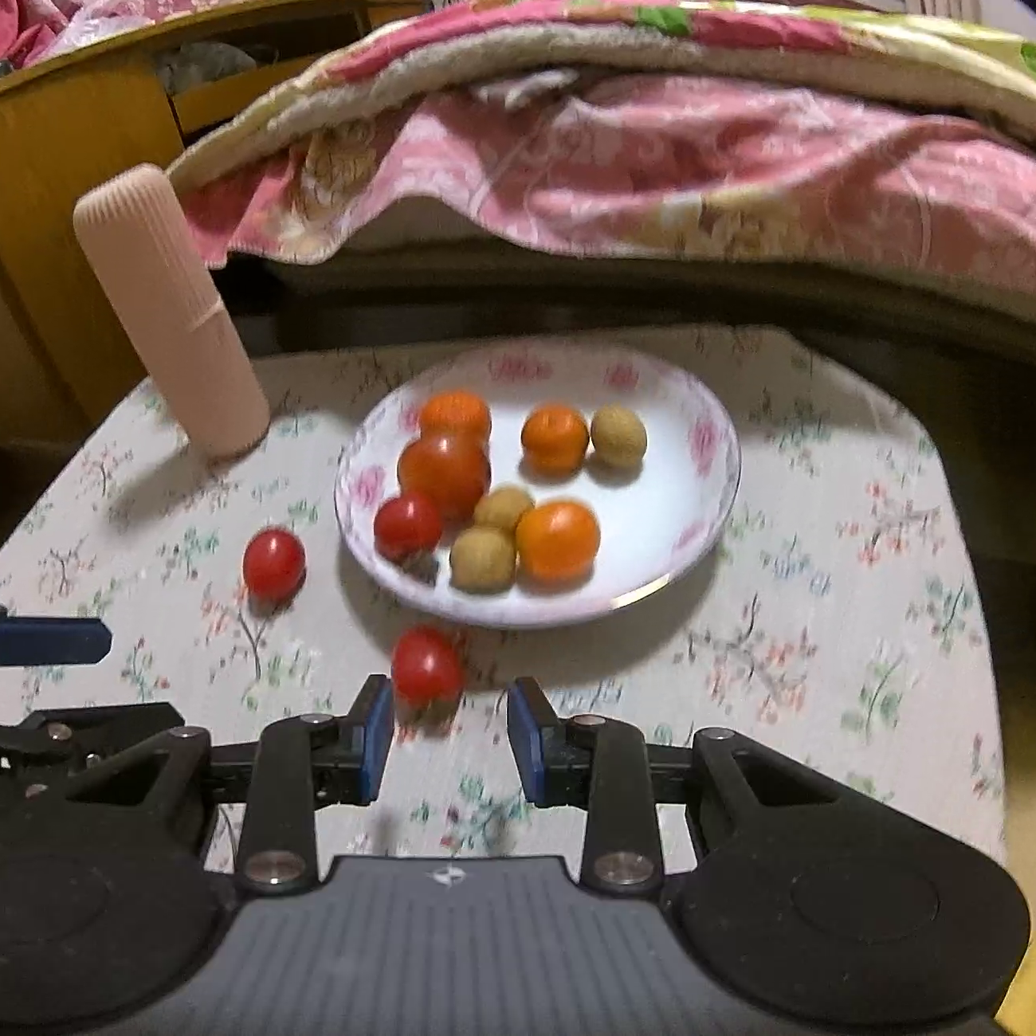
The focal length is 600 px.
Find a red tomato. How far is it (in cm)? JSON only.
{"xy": [276, 555], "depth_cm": 26.3}
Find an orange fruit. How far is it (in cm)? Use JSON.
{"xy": [559, 534], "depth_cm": 22.4}
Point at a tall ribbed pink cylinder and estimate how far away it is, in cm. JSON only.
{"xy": [130, 225], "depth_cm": 23.4}
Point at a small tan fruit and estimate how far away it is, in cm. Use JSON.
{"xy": [617, 429], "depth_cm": 26.3}
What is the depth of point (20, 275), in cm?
50.8
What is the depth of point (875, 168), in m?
0.185
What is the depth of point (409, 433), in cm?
30.3
